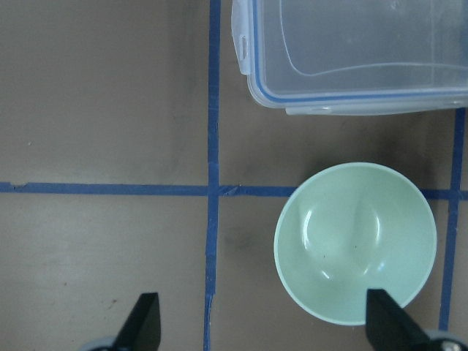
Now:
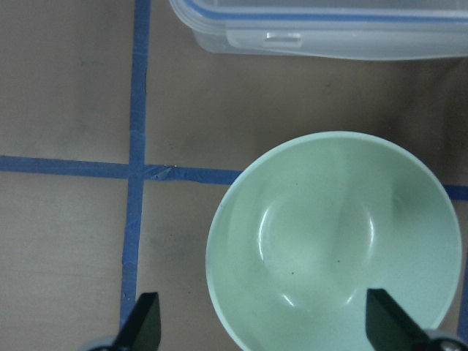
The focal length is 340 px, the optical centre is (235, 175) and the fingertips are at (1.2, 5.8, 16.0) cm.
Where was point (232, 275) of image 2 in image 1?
[287, 259]
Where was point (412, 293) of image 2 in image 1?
[406, 265]
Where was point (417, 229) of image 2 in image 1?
[408, 223]
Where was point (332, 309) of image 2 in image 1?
[353, 279]
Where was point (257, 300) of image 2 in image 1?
[302, 275]
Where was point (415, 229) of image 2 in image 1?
[407, 222]
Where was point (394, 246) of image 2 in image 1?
[393, 234]
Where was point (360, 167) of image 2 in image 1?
[369, 182]
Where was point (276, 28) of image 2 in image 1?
[316, 105]
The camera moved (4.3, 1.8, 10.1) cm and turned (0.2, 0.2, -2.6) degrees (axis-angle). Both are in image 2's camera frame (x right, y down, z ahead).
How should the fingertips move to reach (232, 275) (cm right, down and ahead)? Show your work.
Match in image 1: (287, 259)
Lens distortion: small
With the camera's turn undone = (287, 259) rotated by (-0.2, -0.2, 2.6) degrees = (282, 262)
Parallax in x = 282 - 232 = 50 px
Pixels from centre = 282 - 235 = 47 px
Depth = (focal length × move right - pixels from centre × move ahead) / parallax = (340 × 4.3 - 47 × 10.1) / 50 = (1462 - 474.7) / 50 = 987.3 / 50 = 19.7 cm
Right of the camera = (x - centre x) × depth / focal length = (232 - 235) × 19.7 / 340 = -0.2 cm
Down from the camera = (y - centre y) × depth / focal length = (275 - 175) × 19.7 / 340 = 5.8 cm
From the fingertips = (right, down, depth) - fingertips = (-0.2, 5.8, 19.7) - (1.2, 5.8, 16.0) = (-1.4, 0.0, 3.7) cm
Would closing now pinch that exact spot? no
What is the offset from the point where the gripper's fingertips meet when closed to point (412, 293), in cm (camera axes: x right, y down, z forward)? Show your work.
Match in image 1: (406, 265)
Lens distortion: small
With the camera's turn undone = (406, 265) rotated by (-0.2, -0.2, 2.6) degrees = (400, 274)
Parallax in y = 274 - 293 = -19 px
Pixels from centre = 274 - 175 = 99 px
Depth = (focal length × move down - pixels from centre × move ahead) / parallax = (340 × 1.8 - 99 × 10.1) / (-19) = (612 - 999.9) / (-19) = -387.9 / (-19) = 20.4 cm
Right of the camera = (x - centre x) × depth / focal length = (412 - 235) × 20.4 / 340 = 10.6 cm
Down from the camera = (y - centre y) × depth / focal length = (293 - 175) × 20.4 / 340 = 7.1 cm
From the fingertips = (right, down, depth) - fingertips = (10.6, 7.1, 20.4) - (1.2, 5.8, 16.0) = (9.4, 1.3, 4.4) cm
Would closing now pinch that exact spot? no
